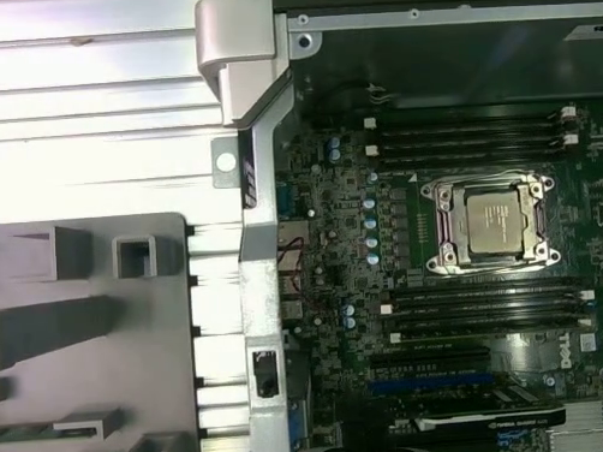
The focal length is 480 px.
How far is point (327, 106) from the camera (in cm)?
34.1
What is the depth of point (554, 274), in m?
0.359
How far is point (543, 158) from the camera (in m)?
0.361
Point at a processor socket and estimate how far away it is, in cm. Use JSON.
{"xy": [490, 215], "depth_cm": 35.3}
